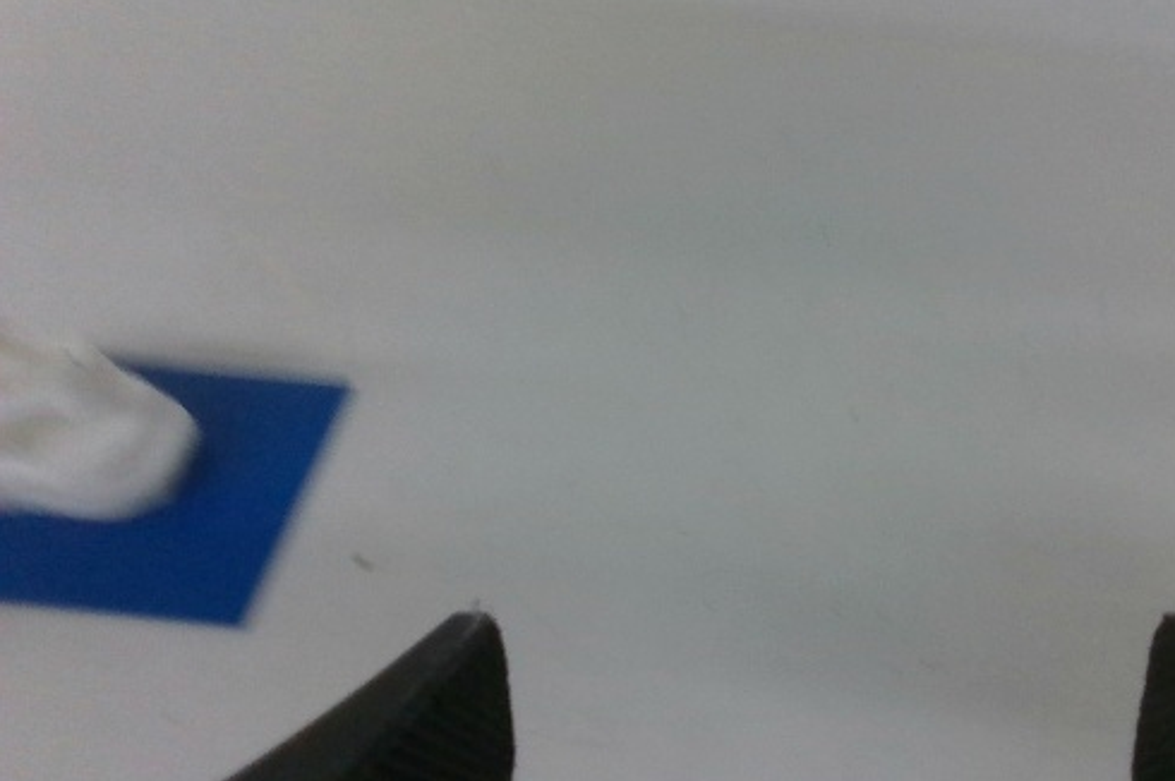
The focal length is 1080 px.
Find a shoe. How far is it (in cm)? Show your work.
Position in the image: (82, 437)
Edge pixels: (85, 519), (100, 352)
Apparent size = √((100 - 85)² + (519 - 352)²) = 168 px
Actual size ≈ 5.6 cm
Depth = focal length · actual size / apparent size = 1080 · 5.6 / 168 = 36.0 cm
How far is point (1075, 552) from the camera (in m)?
0.368
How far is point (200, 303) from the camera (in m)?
0.435
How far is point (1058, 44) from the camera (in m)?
0.595
